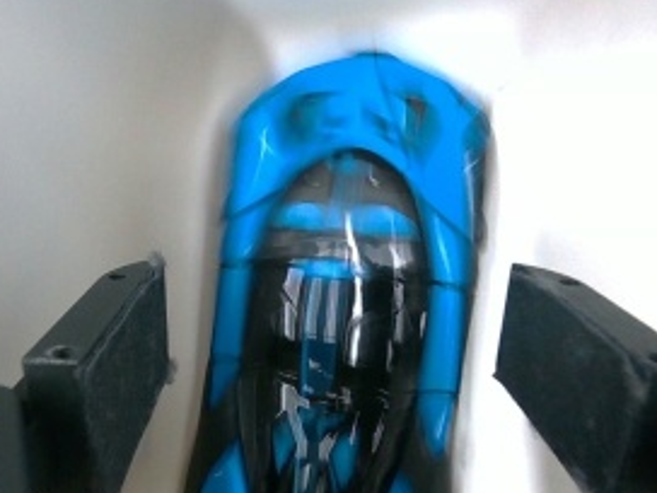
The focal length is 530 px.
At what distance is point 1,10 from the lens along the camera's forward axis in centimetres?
18.2

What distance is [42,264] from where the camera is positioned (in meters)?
0.172

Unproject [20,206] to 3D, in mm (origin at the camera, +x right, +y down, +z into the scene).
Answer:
(-108, -14, 175)

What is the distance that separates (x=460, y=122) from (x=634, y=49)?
0.188 feet

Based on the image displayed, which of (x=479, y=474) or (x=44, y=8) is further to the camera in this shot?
(x=44, y=8)

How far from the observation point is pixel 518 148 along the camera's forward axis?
0.165 metres

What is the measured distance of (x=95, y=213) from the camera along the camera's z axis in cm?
17.2

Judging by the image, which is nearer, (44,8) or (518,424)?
(518,424)

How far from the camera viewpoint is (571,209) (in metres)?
0.161

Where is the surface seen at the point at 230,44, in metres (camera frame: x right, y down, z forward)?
(-0.033, -0.068, 0.175)

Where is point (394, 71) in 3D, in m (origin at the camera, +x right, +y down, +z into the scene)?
(0.020, -0.053, 0.162)

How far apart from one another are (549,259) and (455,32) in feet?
0.249

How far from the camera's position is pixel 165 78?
0.175 metres

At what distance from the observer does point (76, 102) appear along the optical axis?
17.7cm

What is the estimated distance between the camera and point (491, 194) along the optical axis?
16.3 centimetres

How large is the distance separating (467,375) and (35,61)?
180 mm

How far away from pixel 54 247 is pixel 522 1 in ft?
0.563

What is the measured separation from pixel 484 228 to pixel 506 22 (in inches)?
2.56

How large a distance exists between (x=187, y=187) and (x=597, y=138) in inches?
5.00

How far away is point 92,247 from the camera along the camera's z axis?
0.562 feet
